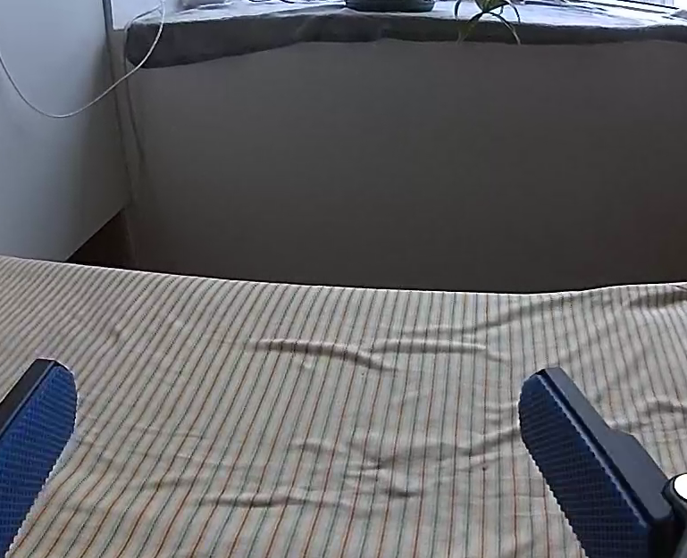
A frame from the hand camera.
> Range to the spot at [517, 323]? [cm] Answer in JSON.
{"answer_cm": 42.8}
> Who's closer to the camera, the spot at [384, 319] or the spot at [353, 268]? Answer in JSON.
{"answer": "spot at [384, 319]"}
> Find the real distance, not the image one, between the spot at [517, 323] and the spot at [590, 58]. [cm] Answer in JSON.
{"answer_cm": 49.9}
